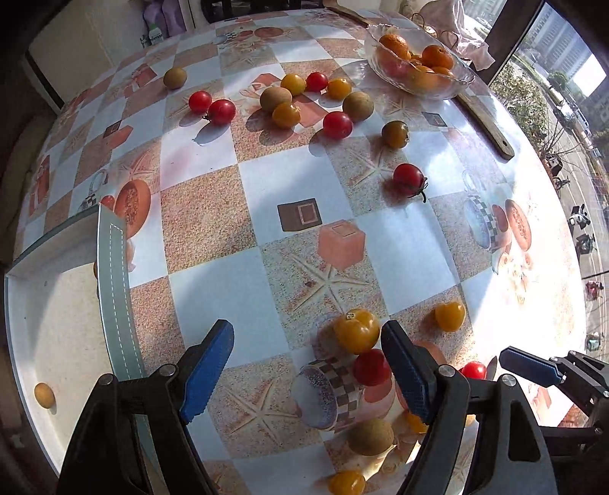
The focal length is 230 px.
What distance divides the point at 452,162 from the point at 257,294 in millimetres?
194

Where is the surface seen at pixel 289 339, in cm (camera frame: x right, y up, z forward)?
(-1.0, -4.6, 13.0)

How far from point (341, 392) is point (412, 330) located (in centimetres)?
5.9

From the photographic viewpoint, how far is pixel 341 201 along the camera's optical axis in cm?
15.1

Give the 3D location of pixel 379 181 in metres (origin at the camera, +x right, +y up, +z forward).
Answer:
(0.052, 0.056, 0.156)

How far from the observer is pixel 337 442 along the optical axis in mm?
116

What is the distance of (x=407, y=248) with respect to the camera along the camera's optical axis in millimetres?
146

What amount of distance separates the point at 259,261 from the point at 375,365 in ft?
0.294

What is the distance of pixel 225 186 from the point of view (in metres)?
0.150

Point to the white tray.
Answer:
(57, 304)

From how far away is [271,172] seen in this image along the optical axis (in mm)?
154

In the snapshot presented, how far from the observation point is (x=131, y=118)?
168 mm

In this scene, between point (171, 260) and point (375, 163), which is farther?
point (375, 163)

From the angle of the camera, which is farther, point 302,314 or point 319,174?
point 319,174

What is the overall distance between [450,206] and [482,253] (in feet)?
0.150

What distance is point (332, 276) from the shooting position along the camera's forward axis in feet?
0.458

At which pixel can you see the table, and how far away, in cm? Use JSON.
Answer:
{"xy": [243, 289], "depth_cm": 13.5}

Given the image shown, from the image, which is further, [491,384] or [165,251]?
[165,251]

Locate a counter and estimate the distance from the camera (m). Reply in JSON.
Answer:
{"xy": [266, 182], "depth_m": 0.152}

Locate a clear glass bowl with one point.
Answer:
(462,82)

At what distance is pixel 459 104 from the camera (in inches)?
7.56

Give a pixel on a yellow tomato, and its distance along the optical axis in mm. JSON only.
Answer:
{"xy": [357, 330], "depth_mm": 115}
